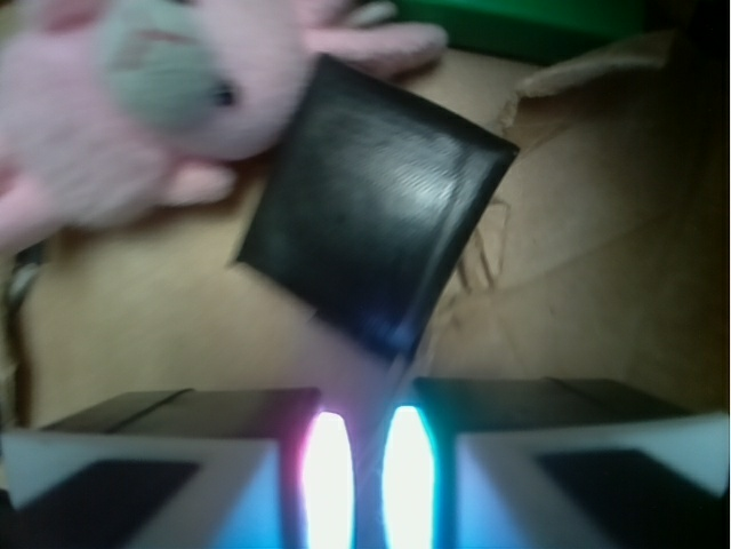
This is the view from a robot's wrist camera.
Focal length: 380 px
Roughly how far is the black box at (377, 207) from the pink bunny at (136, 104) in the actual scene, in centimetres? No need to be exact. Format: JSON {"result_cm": 5}
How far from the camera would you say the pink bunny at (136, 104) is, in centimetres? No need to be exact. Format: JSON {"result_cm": 6}
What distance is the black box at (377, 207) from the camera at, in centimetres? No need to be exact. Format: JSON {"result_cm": 7}
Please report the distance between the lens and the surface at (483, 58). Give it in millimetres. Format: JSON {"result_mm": 87}
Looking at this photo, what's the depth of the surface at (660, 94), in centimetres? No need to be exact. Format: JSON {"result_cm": 8}
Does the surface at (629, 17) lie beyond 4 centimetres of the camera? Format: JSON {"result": true}
